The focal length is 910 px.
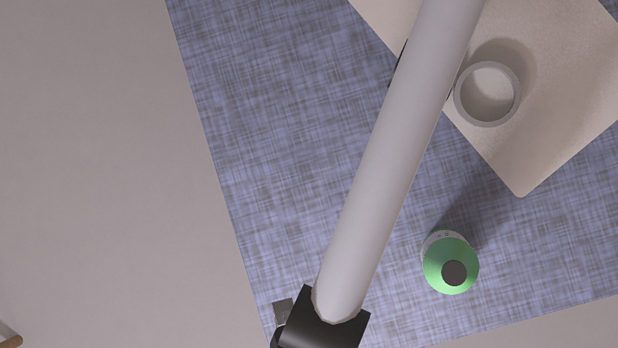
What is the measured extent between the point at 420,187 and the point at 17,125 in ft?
4.138

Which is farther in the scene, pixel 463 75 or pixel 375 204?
pixel 463 75

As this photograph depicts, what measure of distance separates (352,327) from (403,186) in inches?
5.65

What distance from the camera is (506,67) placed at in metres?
1.245

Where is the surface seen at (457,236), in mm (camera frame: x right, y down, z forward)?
(196, 82, 1195)

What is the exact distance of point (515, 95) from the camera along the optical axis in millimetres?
1249

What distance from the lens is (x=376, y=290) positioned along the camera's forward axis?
129.5cm

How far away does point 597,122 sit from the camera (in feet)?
4.130

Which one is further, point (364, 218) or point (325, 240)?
point (325, 240)

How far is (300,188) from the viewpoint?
130.2 centimetres

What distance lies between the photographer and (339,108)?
4.245ft

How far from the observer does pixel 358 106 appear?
4.236 ft

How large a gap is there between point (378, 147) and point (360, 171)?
3.0cm

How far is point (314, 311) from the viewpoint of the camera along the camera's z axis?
838 mm

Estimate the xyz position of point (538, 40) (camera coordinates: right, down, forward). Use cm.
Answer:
(31.9, -18.5, 126.4)

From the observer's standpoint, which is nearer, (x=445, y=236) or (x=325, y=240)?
(x=445, y=236)

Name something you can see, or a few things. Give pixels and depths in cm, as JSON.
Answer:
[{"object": "bottle", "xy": [449, 261], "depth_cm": 107.4}]

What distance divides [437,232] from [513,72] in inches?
9.60
